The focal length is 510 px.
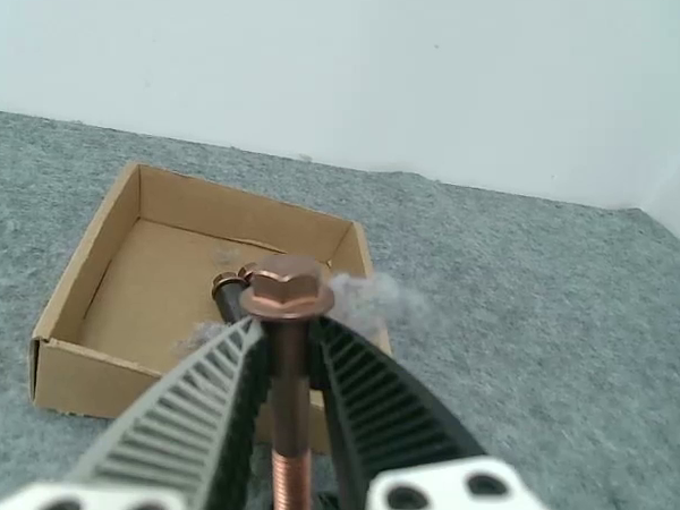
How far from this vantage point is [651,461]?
28.9 cm

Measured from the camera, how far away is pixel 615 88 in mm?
542

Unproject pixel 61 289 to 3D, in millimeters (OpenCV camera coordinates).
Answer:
(-107, 13, 196)

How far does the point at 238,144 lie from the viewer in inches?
17.43

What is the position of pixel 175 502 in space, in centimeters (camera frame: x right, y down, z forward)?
(-2.3, 3.5, 7.1)

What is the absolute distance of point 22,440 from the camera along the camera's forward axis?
0.618 ft

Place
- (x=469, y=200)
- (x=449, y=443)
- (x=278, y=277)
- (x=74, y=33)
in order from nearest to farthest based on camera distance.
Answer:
(x=449, y=443), (x=278, y=277), (x=74, y=33), (x=469, y=200)

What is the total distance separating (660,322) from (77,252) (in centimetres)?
44.1

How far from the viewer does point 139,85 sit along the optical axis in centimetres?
38.7

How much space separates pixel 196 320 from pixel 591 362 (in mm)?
261

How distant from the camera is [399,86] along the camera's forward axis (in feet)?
1.50

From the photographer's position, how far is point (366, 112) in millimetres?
464

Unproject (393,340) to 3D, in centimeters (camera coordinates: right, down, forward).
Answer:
(3.1, 5.0, 29.8)

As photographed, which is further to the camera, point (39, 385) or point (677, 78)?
point (677, 78)

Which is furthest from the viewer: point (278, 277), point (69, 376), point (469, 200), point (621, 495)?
point (469, 200)

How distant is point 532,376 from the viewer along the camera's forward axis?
314mm

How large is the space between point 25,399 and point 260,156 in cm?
28.6

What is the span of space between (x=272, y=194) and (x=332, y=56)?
0.13 metres

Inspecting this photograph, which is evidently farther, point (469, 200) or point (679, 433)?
point (469, 200)

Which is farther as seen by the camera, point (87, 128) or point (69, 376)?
point (87, 128)

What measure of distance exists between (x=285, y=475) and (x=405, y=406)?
0.04 m

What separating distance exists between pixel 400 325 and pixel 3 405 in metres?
0.20

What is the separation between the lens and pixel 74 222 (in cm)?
29.6
